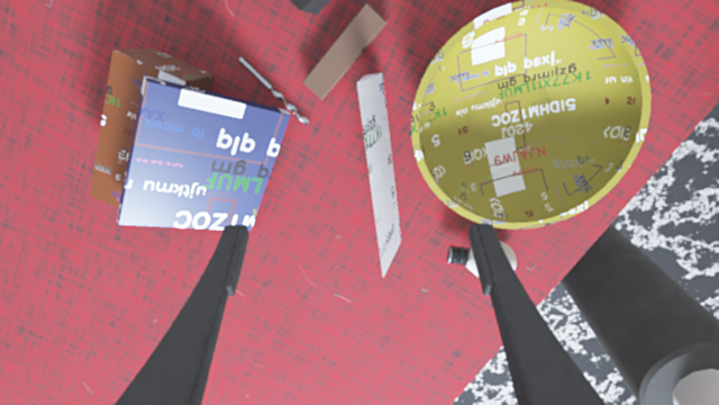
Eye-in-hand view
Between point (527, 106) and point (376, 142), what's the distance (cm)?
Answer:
10.1 centimetres.
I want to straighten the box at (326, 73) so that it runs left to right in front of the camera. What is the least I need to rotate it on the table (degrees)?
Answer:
48 deg.
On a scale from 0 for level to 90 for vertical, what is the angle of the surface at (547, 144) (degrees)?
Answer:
24 deg.
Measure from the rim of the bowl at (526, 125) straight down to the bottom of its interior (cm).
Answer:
3.9 centimetres.
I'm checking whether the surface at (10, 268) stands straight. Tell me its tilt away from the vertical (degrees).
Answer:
90 deg.
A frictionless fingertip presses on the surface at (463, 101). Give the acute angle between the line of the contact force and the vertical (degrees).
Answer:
24 deg.
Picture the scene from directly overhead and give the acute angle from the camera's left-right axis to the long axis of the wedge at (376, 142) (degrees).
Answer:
82 deg.
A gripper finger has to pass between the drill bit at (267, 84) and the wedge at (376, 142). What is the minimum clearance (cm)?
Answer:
4.2 centimetres.
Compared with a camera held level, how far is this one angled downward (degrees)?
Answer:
68 deg.
